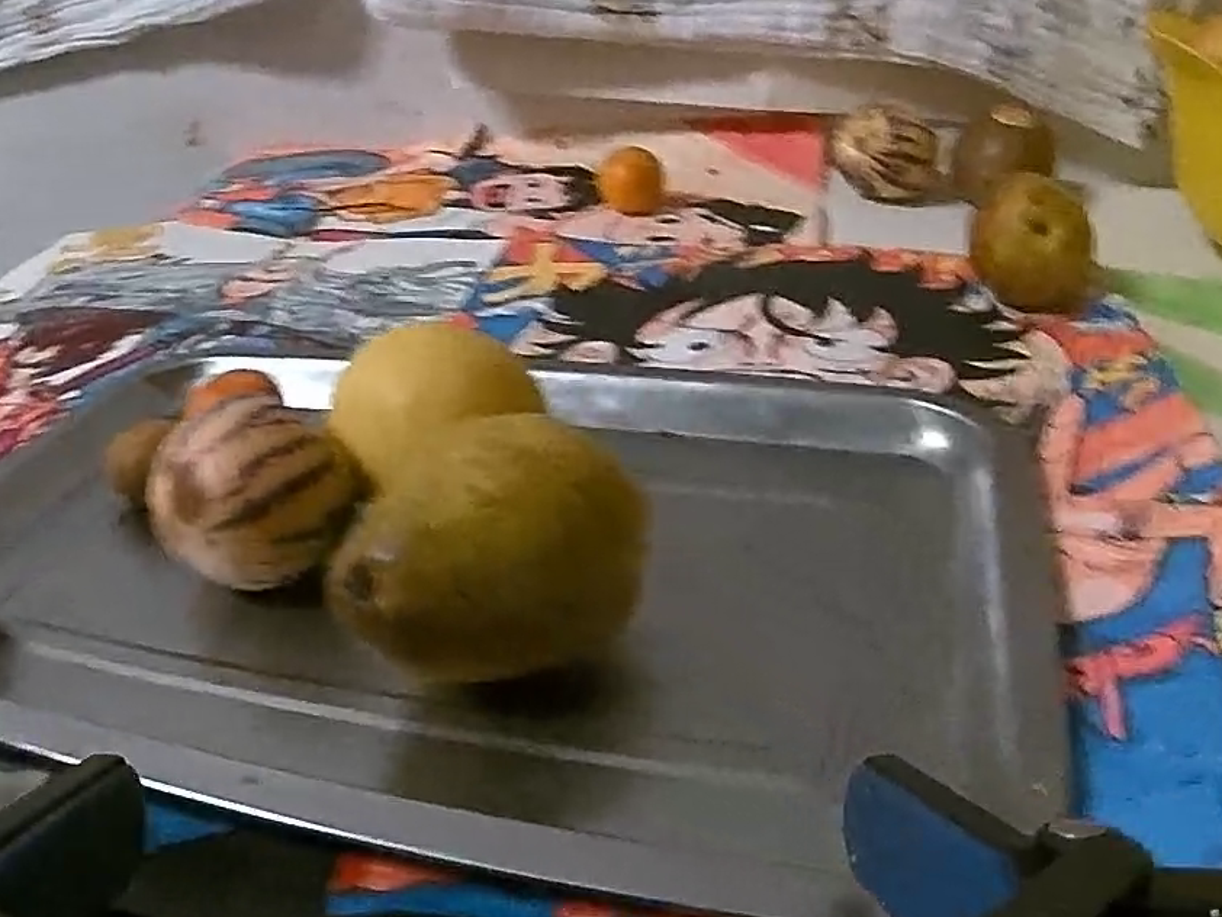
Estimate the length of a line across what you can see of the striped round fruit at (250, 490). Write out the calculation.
True size ≈ 4.5 cm
Endpoints: (195, 571), (301, 418)
Apparent size = √((301 - 195)² + (571 - 418)²) = 186 px
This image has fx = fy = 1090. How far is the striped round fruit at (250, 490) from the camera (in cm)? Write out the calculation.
Depth = focal length · true size / apparent size = 1090 · 4.5 / 186 = 26.4 cm
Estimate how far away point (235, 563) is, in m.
0.253
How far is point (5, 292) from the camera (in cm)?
48.2
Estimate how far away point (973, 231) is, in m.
0.373
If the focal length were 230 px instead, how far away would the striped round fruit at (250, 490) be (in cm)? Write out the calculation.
Depth = focal length · true size / apparent size = 230 · 4.5 / 186 = 5.6 cm
